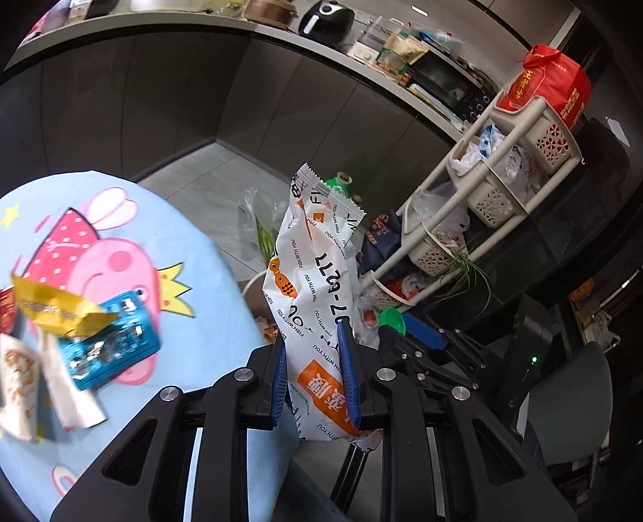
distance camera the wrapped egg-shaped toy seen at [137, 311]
Can't see any wrapped egg-shaped toy
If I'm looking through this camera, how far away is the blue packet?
Approximately 14.6 cm
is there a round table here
Yes
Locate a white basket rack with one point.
[482, 192]
